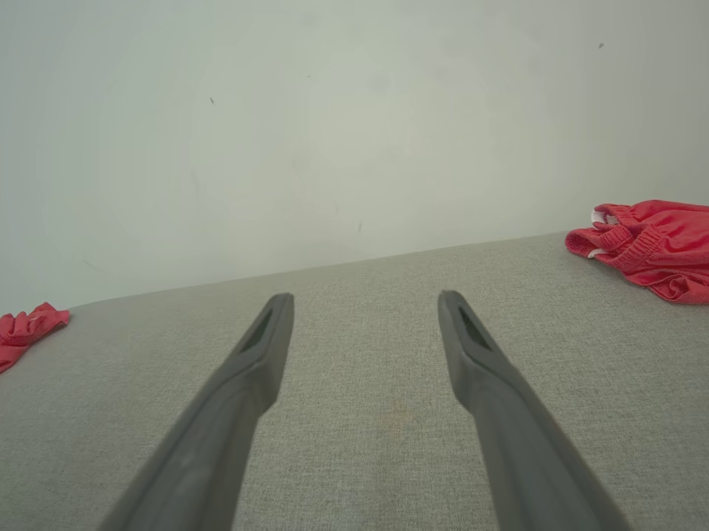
Determine whether the spot at (536, 294) or the spot at (250, 26) is closer to the camera.
(A) the spot at (250, 26)
(B) the spot at (536, 294)
(B) the spot at (536, 294)
Estimate the distance from the camera to the spot at (394, 127).
(A) 22.5 inches
(B) 4.8 inches
(C) 13.4 inches
(D) 8.0 inches
(A) 22.5 inches
what is distance between the spot at (536, 294) and the spot at (250, 26)
(A) 21.5 inches
(B) 37.9 inches
(C) 66.7 inches
(A) 21.5 inches
Between the spot at (382, 494) and the spot at (124, 476), which is nearer the lens?
(A) the spot at (382, 494)
(B) the spot at (124, 476)
(A) the spot at (382, 494)
